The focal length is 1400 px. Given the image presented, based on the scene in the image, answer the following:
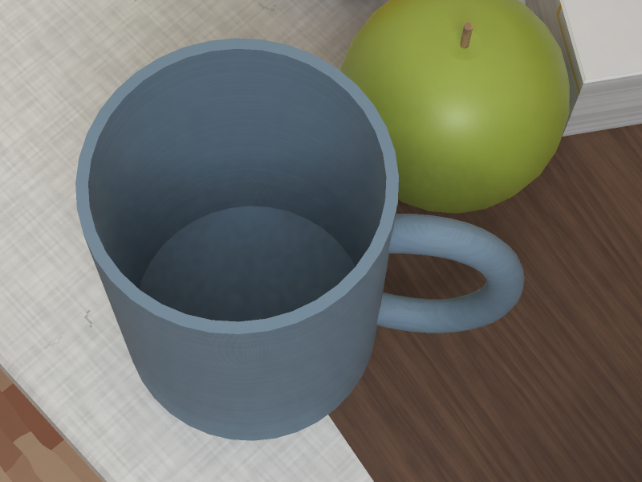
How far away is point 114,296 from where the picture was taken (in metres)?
0.339

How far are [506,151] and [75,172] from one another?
141 mm

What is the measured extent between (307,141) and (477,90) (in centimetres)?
4.9

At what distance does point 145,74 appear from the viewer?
0.343 metres

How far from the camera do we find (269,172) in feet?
1.356

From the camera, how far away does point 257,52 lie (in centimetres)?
34.7

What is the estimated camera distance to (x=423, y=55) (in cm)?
39.2

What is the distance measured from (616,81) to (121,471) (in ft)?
0.618

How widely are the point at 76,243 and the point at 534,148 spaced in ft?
0.477

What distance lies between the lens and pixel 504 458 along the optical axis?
0.414 metres

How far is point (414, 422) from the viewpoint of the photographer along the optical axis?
1.370ft

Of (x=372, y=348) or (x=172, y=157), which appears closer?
(x=172, y=157)

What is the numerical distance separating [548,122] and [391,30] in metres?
0.052

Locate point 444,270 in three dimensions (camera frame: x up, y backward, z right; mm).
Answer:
(-9, -436, 39)

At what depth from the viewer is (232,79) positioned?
0.360 metres

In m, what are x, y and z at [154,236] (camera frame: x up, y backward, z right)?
(0.001, -0.421, -0.050)

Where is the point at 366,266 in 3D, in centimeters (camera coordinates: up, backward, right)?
(-0.6, -32.5, 1.1)

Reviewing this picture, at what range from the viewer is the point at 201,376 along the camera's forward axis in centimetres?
35.6

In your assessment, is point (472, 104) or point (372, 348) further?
point (372, 348)

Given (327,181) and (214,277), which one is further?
(214,277)

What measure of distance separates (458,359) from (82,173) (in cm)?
14.5
